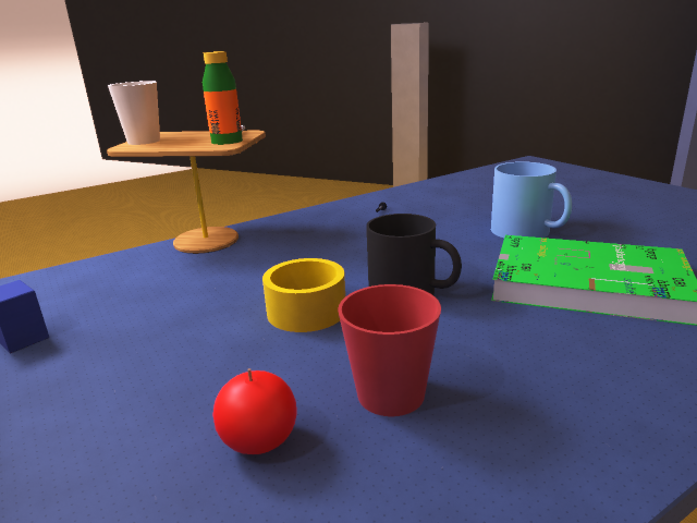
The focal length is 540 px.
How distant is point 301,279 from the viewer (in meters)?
0.66

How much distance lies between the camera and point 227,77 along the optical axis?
0.72 metres

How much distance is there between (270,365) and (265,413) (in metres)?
0.14

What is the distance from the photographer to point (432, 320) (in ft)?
1.39

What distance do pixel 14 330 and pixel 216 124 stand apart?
0.35 meters

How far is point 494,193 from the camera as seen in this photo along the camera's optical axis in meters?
0.81

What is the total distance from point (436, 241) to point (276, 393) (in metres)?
0.28

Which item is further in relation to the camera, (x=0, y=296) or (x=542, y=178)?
(x=542, y=178)

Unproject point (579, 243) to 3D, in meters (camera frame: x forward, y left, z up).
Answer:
(0.706, -0.305, 0.024)

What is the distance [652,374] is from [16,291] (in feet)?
2.12

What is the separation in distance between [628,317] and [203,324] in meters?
0.47

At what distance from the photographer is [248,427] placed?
0.39 metres

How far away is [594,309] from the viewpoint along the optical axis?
59.6 centimetres

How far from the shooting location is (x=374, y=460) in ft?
1.35

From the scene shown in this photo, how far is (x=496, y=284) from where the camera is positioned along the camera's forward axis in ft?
2.05

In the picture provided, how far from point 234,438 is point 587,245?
1.705 ft

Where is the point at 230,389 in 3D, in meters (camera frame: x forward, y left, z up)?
(0.409, 0.090, -0.097)

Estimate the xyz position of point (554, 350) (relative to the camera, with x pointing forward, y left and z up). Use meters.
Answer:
(0.534, -0.206, -0.089)

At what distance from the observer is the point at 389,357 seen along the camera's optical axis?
421 mm
